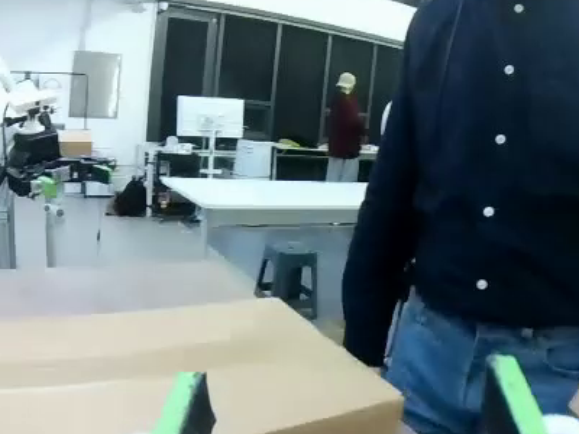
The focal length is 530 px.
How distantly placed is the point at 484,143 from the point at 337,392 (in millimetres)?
298

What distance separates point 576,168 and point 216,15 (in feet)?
18.932

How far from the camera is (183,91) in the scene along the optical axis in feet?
19.126

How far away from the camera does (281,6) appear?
558.8cm

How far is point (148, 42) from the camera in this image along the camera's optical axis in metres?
5.651

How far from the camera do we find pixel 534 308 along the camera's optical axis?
0.517 m

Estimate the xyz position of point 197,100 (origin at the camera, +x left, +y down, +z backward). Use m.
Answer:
(0.832, -1.041, -4.594)

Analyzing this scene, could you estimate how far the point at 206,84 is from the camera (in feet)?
19.210

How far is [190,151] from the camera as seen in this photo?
191.02 inches

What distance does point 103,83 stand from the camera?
18.449 feet

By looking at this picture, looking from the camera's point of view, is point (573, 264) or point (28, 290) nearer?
point (573, 264)

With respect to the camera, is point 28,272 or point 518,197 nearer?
point 518,197

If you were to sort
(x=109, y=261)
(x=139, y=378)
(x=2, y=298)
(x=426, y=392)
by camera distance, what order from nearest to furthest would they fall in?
1. (x=139, y=378)
2. (x=426, y=392)
3. (x=2, y=298)
4. (x=109, y=261)

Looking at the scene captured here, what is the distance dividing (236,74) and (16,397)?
5.779m

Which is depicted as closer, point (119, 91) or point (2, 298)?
point (2, 298)

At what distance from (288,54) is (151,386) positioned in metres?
5.819

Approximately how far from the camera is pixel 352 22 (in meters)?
5.792

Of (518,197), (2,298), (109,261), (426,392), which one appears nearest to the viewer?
(518,197)

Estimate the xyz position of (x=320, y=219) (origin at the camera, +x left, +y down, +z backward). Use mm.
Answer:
(-111, 8, -1881)

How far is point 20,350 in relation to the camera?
17.29 inches

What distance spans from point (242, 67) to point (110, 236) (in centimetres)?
263.7

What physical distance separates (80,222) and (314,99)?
3.016 m

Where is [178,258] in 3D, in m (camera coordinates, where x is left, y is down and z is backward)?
(0.820, 0.302, -3.817)
